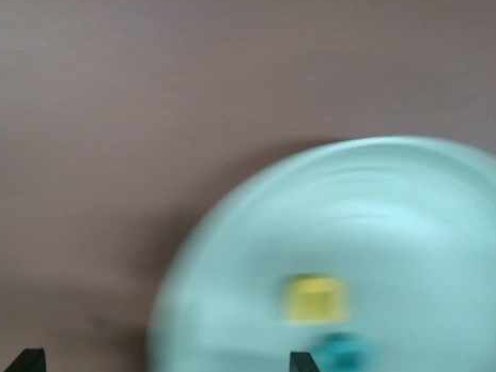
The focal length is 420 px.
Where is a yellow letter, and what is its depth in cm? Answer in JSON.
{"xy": [316, 298], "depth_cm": 20.7}
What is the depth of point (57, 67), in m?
0.19
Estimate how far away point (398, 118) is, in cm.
20.3
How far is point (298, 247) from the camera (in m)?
0.20
